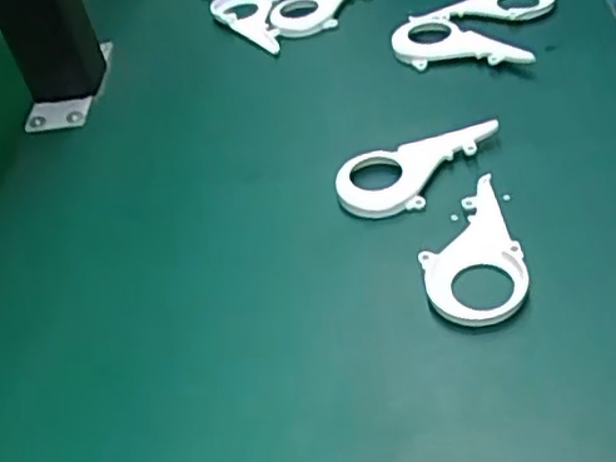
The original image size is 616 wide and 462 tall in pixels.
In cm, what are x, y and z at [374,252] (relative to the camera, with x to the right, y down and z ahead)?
(3.3, 1.1, 38.7)

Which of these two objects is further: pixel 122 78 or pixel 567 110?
pixel 122 78

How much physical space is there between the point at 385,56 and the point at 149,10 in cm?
18.8

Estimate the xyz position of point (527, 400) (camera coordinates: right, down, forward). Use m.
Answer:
(0.088, 0.067, 0.310)

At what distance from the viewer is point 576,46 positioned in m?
0.490

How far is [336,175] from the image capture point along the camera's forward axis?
0.423 meters

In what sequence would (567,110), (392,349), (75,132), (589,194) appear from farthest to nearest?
(75,132) > (567,110) > (589,194) > (392,349)

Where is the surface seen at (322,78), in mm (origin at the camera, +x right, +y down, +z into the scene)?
(9, -100, 512)

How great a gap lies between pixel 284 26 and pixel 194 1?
0.090 metres

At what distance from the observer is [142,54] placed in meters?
0.560

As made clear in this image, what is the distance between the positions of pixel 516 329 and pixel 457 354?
2.8 cm

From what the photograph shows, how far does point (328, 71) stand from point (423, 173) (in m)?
0.139

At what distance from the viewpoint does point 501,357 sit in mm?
326

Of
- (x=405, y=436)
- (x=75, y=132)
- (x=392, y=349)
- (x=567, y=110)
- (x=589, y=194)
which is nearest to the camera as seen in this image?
(x=405, y=436)

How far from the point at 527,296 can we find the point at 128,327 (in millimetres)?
194

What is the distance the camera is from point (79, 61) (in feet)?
1.676

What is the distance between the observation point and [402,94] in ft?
1.628

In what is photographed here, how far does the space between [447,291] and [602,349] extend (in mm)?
71

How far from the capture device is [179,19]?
0.583 m

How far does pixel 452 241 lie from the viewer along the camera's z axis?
0.371 metres

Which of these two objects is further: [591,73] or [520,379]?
[591,73]

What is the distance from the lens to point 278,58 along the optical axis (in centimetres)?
53.3

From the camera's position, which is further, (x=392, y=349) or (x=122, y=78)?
(x=122, y=78)
